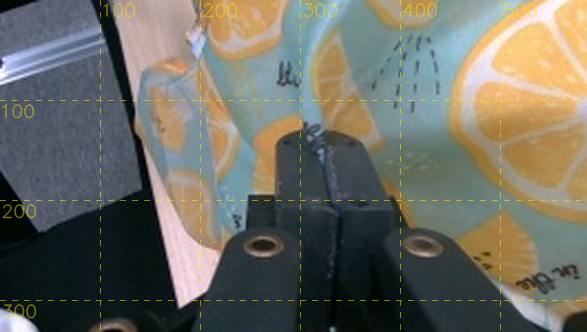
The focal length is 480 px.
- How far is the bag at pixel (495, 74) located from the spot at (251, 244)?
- ~56 millimeters
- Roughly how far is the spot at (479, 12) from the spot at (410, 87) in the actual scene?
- ~19 millimeters
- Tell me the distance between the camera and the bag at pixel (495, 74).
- ~91 millimeters
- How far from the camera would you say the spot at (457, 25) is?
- ~93 millimeters
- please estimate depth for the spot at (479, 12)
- ~92 millimeters
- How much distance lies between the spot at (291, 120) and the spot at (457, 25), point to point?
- ~42 millimeters
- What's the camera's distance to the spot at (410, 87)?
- ~96 millimeters
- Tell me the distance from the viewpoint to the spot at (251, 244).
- ~73 millimeters
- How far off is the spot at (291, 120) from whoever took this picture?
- ~114 millimeters
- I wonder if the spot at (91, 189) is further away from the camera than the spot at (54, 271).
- yes
